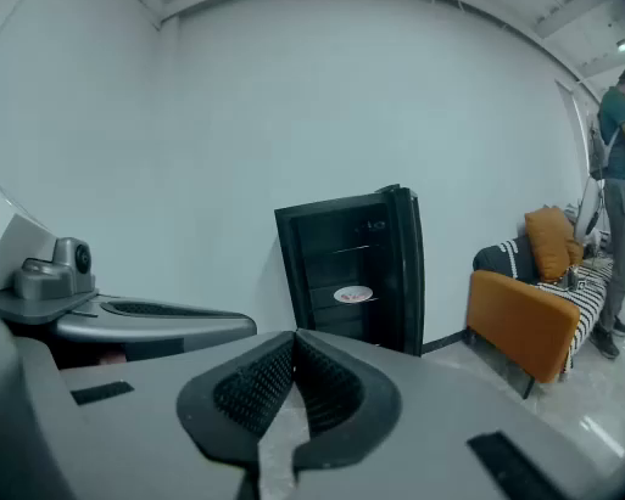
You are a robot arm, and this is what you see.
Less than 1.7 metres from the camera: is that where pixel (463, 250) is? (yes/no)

yes

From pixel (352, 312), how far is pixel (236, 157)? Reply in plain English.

The direct distance between pixel (352, 312) and pixel (236, 157) works out to 1.005 metres.

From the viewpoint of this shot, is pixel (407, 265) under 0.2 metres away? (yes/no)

no

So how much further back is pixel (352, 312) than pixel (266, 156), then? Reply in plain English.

The range offset of pixel (352, 312) beyond pixel (266, 156) is 0.152 metres.

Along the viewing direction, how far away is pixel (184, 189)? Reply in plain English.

The depth at pixel (184, 189) is 0.806 metres.

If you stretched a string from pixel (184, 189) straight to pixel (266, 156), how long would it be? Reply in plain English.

The real-world distance between pixel (184, 189) and pixel (266, 156) is approximately 0.474 metres.

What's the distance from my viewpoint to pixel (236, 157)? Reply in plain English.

The z-distance from the camera to pixel (236, 157) is 0.805 metres.

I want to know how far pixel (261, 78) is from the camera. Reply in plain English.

Measured from the camera, pixel (261, 78) is 0.732 metres away.

